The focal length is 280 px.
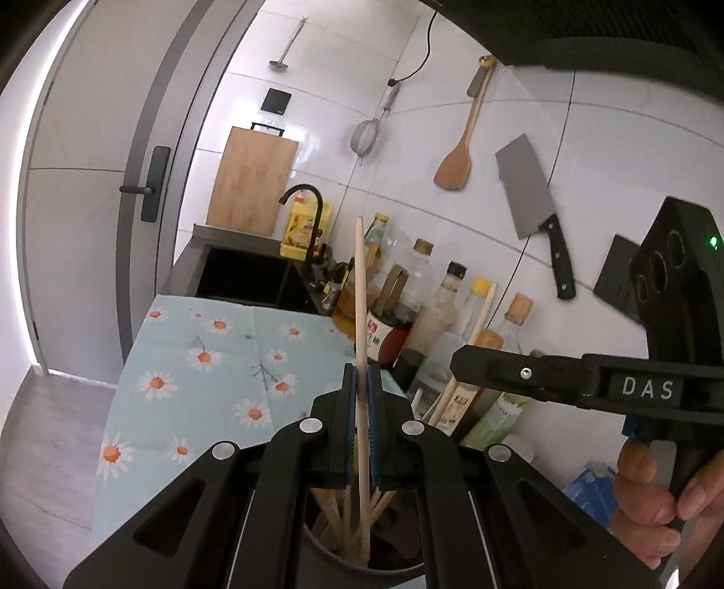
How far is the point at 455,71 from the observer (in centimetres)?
53.3

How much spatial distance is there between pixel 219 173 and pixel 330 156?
0.409 m

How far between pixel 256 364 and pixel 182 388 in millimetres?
135

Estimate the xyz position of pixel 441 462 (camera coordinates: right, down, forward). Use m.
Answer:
(0.021, 0.042, 0.064)

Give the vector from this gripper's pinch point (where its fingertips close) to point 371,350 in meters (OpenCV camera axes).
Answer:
(0.015, 0.057, 0.405)

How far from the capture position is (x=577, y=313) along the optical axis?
29.7 centimetres

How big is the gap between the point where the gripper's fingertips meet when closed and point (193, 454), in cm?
25.5

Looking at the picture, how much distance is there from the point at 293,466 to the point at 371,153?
99.4cm

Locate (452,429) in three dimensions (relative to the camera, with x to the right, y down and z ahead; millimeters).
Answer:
(126, 181, 357)

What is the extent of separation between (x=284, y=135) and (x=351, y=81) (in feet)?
1.088

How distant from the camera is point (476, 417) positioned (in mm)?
375

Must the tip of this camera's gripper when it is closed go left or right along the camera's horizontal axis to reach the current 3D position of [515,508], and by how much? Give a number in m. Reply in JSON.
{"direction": "right", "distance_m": 0.035}

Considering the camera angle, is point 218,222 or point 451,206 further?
point 218,222

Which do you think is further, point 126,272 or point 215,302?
point 126,272

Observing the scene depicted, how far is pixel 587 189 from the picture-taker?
0.928 feet

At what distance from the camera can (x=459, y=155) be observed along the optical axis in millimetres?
509

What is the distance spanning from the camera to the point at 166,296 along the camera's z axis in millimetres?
478

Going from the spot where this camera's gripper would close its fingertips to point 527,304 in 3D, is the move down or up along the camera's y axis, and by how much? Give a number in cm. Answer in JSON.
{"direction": "up", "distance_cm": 3.3}

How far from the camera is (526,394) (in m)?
0.108

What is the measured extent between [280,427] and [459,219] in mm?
480

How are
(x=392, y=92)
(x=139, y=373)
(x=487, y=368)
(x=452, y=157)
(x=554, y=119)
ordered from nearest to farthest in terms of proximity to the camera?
(x=487, y=368)
(x=139, y=373)
(x=554, y=119)
(x=452, y=157)
(x=392, y=92)

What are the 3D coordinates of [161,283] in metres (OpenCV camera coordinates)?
(-0.804, -0.076, 0.899)

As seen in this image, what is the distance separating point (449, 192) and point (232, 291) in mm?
781

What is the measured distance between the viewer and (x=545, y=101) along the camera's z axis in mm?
323

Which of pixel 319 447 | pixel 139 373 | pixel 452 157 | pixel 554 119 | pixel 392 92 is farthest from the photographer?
pixel 392 92

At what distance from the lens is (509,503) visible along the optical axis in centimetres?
4.6

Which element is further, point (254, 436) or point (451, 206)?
point (451, 206)
